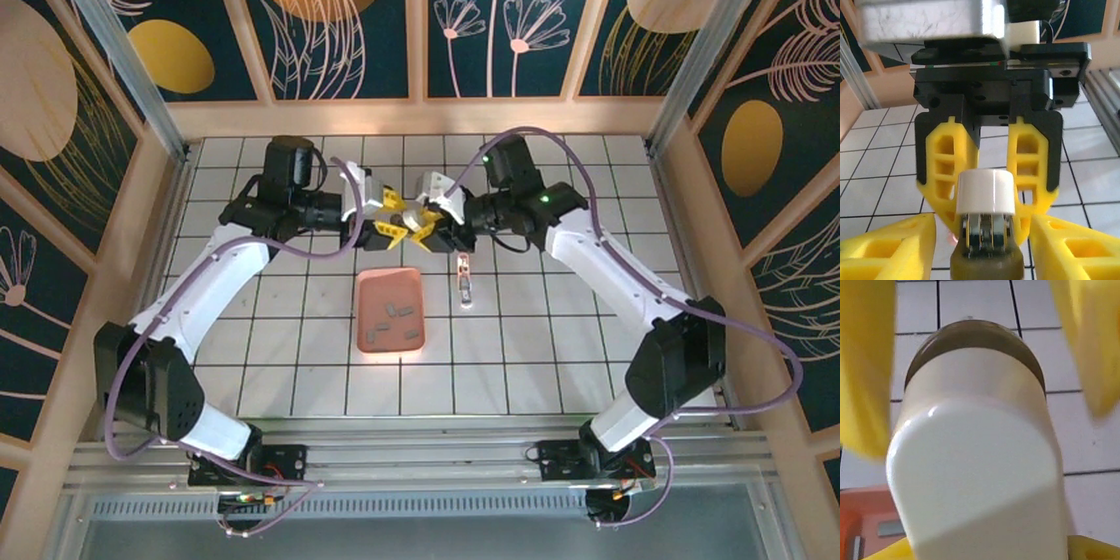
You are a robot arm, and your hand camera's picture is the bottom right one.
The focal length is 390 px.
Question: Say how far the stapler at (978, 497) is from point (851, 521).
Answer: It's about 0.325 meters.

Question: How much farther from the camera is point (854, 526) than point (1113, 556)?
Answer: Around 0.274 meters, I think.

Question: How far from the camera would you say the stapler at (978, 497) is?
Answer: Estimated at 0.056 meters.

